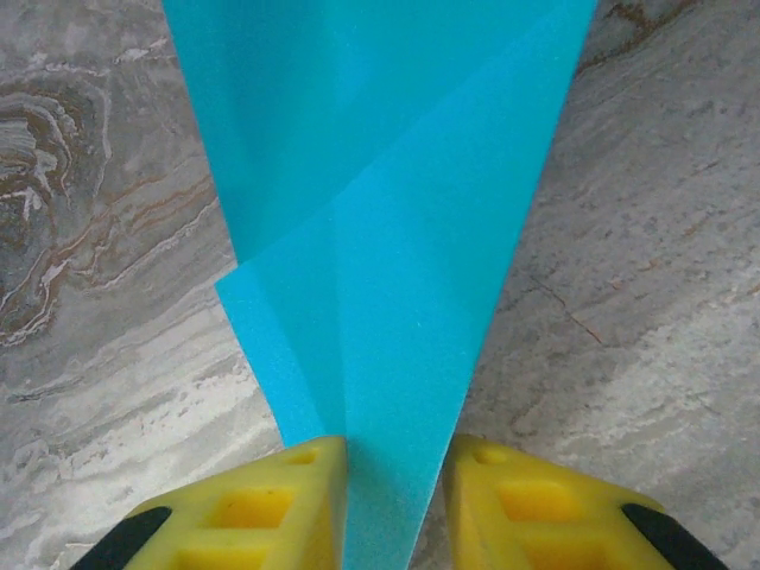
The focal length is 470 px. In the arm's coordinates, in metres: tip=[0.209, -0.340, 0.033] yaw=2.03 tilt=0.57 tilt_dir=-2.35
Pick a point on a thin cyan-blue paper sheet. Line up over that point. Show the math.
Thin cyan-blue paper sheet: at (375, 131)
Going straight down, the gripper lands at: (392, 461)
Error right in the picture ≈ -0.003 m
Error up in the picture ≈ 0.068 m
Picture right, in the arm's axes = (cos(yaw), sin(yaw)) = (cos(2.03), sin(2.03)) = (-0.443, 0.896)
Picture up, in the arm's axes = (-sin(yaw), cos(yaw)) = (-0.896, -0.443)
Move = error right × picture right + error up × picture up = -0.003 × (-0.443, 0.896) + 0.068 × (-0.896, -0.443) = (-0.060, -0.033) m
Goal = tip + move = (0.209, -0.340) + (-0.060, -0.033) = (0.149, -0.373) m
Length of the move = √((-0.060)² + (-0.033)²) = 0.068 m
Lined up before moving (within 0.02 m)? 0.068 ≥ 0.02, so no
